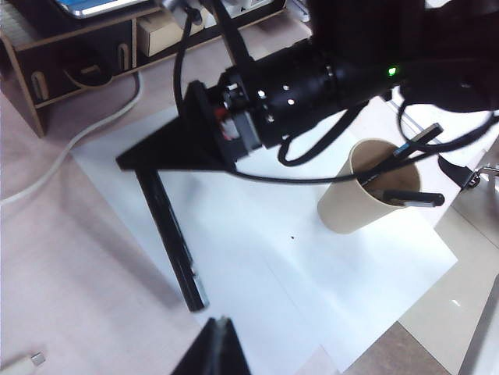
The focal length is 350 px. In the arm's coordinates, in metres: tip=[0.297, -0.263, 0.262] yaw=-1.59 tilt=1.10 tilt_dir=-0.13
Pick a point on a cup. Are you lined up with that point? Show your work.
Cup: at (347, 207)
Going straight down, the gripper lands: below the image
Error right in the image ≈ 0.140 m
Error up in the image ≈ 0.156 m
Image right, in the arm's axes = (cos(yaw), sin(yaw)) = (cos(-1.59), sin(-1.59)) = (-0.019, -1.000)
Image up, in the arm's axes = (-sin(yaw), cos(yaw)) = (1.000, -0.019)
Move = error right × image right + error up × image up = 0.140 × (-0.019, -1.000) + 0.156 × (1.000, -0.019) = (0.153, -0.143) m
Target = tip + move = (0.297, -0.263) + (0.153, -0.143) = (0.450, -0.406) m
Distance to move = √(0.153² + (-0.143)²) = 0.209 m
Lined up (within 0.02 m)? 0.209 ≥ 0.02, so no
